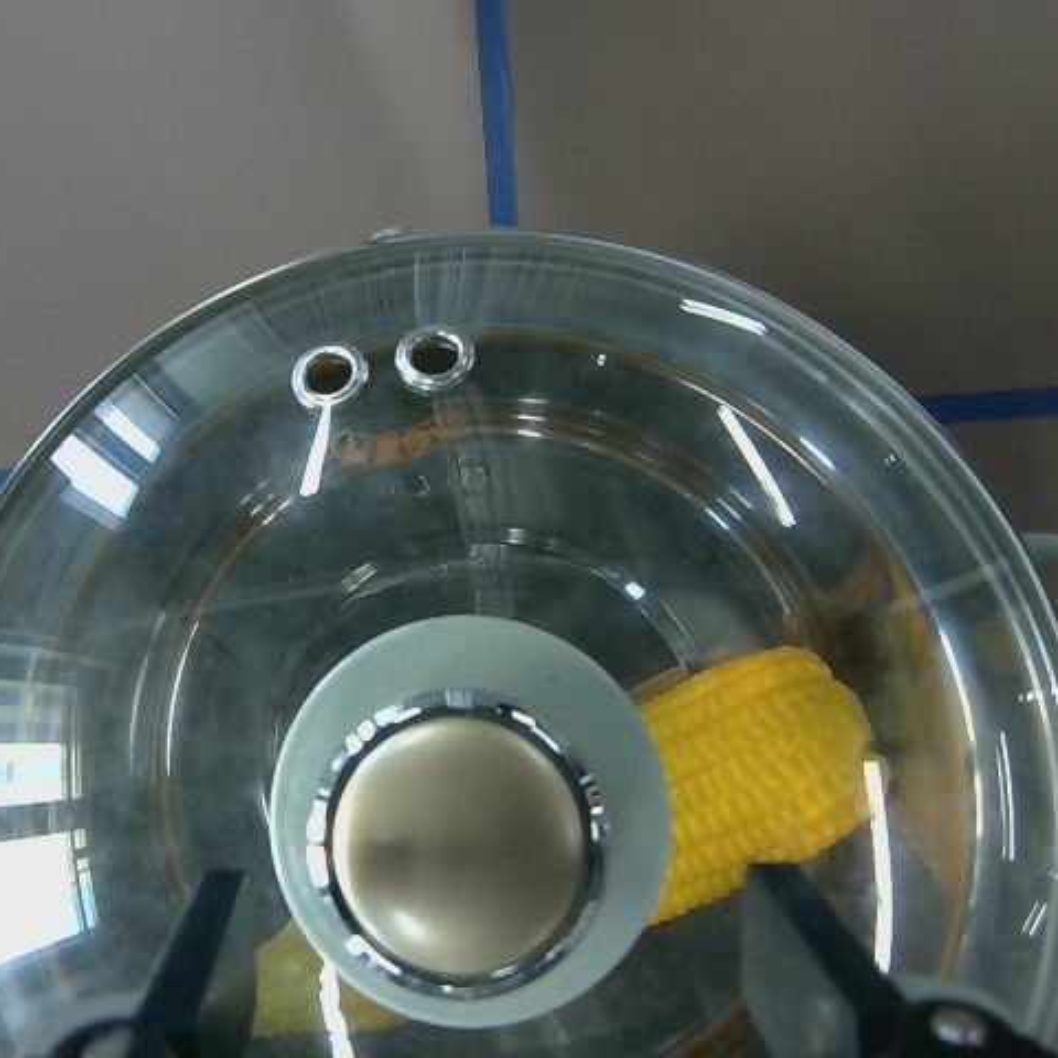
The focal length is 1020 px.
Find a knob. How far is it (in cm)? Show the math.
Pixel: (463, 838)
Opposite edges: (369, 750), (546, 944)
Size in the image = √((546 − 369)² + (944 − 750)²) = 263 px
True size ≈ 3.8 cm
Distance = focal length × true size / size in the image = 1020 × 3.8 / 263 = 14.7 cm
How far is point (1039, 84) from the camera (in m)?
0.348
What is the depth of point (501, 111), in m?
0.364
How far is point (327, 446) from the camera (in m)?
0.246
